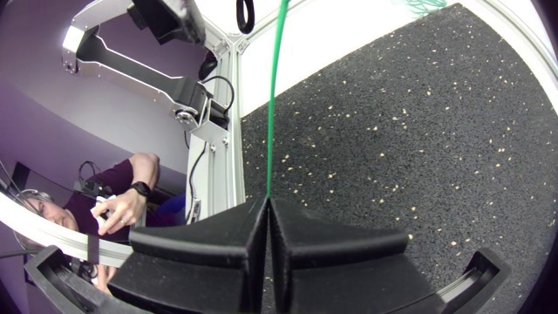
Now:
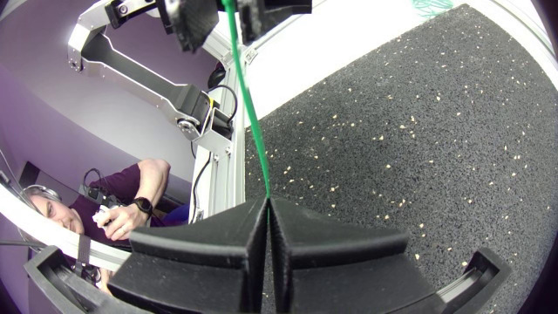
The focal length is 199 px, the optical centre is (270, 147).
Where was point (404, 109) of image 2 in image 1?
[396, 102]
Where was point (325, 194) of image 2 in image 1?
[324, 180]
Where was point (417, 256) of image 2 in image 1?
[410, 237]
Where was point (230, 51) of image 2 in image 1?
[223, 41]
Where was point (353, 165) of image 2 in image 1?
[349, 153]
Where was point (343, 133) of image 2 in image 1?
[339, 123]
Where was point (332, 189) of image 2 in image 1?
[330, 176]
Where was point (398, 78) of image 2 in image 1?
[391, 72]
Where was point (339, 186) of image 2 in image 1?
[336, 173]
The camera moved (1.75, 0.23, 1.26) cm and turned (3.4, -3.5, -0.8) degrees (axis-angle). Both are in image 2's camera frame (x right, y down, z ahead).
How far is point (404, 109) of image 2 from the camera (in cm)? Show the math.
Same point in image 1: (396, 102)
Lens distortion: too large to triangulate
Depth ≈ 21.5 cm
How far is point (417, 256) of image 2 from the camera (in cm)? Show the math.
Same point in image 1: (410, 237)
Lens distortion: too large to triangulate
Depth ≈ 13.6 cm
